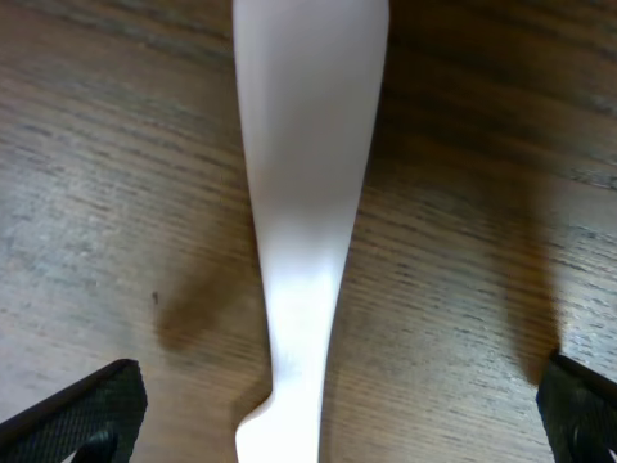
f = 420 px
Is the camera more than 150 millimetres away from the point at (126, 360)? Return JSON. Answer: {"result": false}
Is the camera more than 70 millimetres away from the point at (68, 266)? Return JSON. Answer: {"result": true}
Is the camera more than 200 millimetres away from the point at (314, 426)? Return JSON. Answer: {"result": false}
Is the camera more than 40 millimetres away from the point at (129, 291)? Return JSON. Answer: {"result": true}
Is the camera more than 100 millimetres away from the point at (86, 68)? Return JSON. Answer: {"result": false}
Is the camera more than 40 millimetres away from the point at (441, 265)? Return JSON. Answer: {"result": true}
